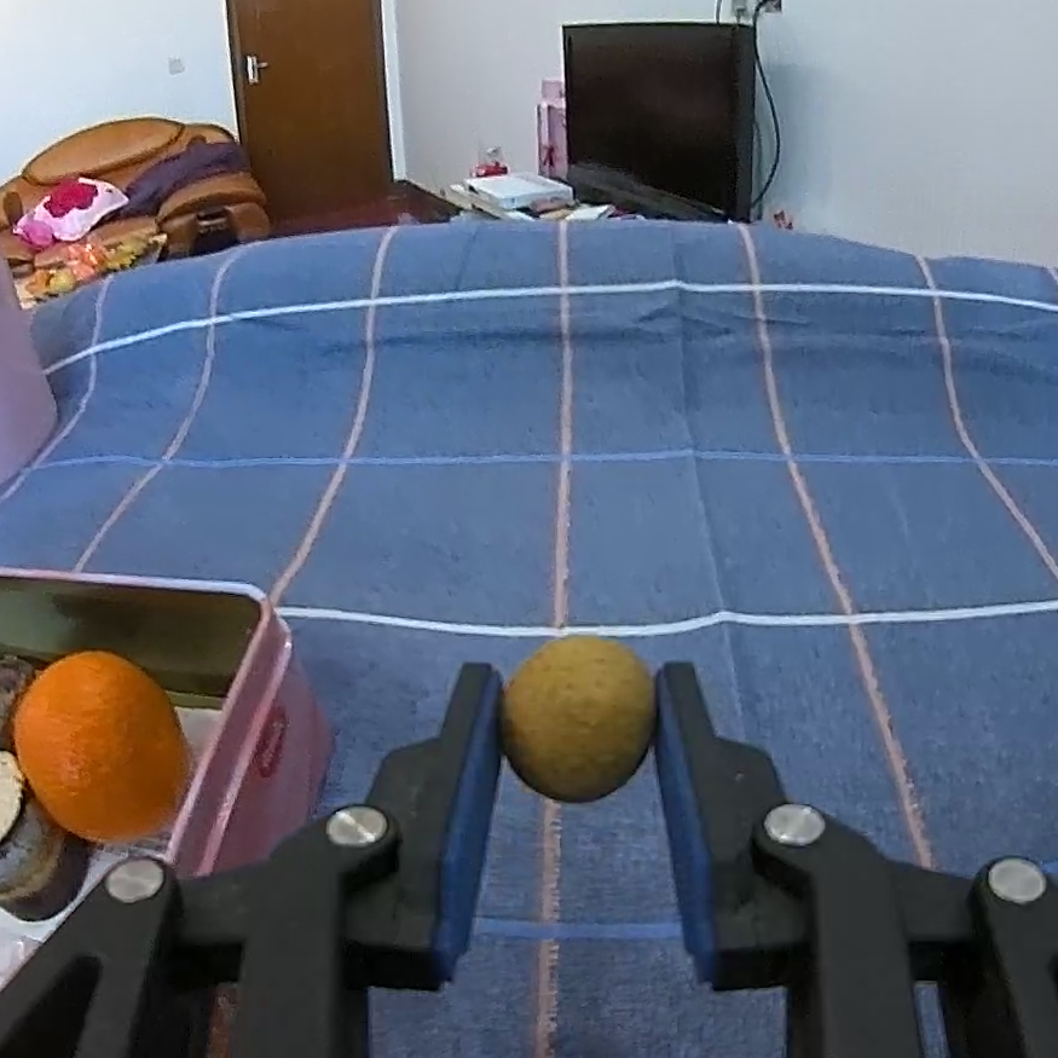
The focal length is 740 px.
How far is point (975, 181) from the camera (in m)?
1.07
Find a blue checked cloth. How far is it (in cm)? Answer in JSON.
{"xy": [902, 498], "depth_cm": 26.2}
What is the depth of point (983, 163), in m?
1.04
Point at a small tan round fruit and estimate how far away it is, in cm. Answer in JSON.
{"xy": [580, 706], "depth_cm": 10.5}
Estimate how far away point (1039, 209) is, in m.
0.97
